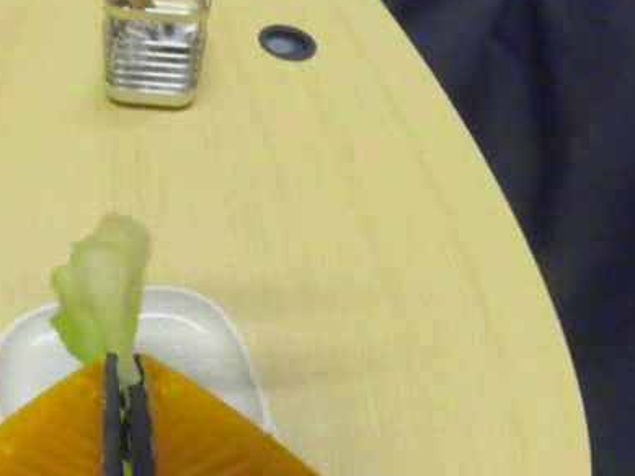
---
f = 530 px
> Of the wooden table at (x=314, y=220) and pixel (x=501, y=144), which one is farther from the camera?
Pixel (x=501, y=144).
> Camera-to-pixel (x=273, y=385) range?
29.5 centimetres.
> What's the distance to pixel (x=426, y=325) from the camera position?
35.1 centimetres.
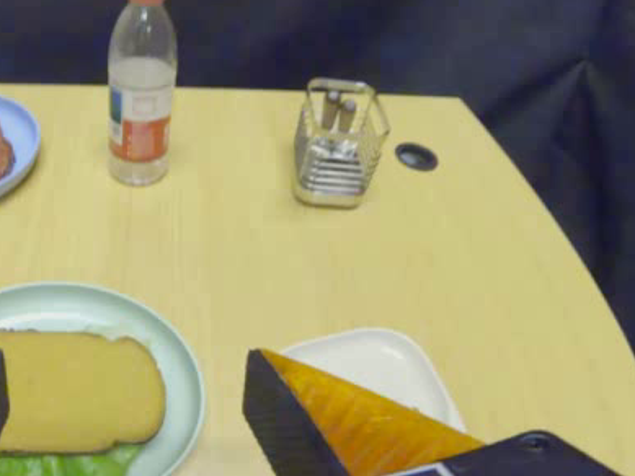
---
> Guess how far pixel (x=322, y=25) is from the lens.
76.9 centimetres.
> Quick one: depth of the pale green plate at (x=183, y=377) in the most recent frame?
35.3 centimetres.
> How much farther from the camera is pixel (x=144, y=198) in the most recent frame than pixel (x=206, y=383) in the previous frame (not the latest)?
22.0 centimetres.
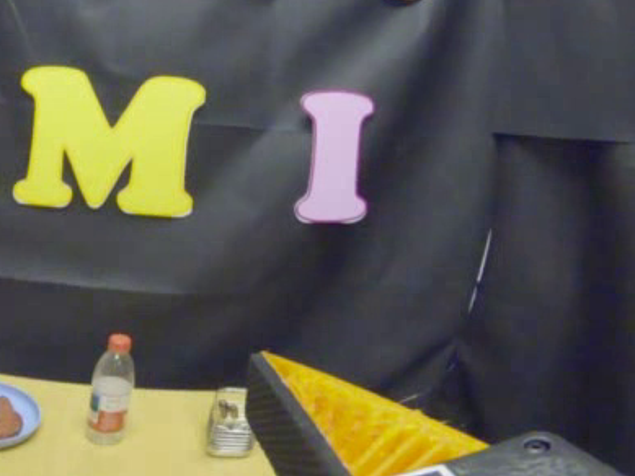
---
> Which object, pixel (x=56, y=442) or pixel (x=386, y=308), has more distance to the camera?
Pixel (x=386, y=308).
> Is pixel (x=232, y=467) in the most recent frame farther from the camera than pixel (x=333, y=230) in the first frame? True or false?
True.
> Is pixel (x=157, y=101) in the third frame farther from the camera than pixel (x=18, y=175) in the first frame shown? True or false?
True.
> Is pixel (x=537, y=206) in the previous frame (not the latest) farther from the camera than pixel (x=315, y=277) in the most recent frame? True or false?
False.
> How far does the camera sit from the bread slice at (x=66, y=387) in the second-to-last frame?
29.9 centimetres.
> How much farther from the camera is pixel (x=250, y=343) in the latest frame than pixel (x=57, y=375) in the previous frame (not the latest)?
84.5 centimetres.
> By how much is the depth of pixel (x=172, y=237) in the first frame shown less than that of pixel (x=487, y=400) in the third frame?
79.6 centimetres.
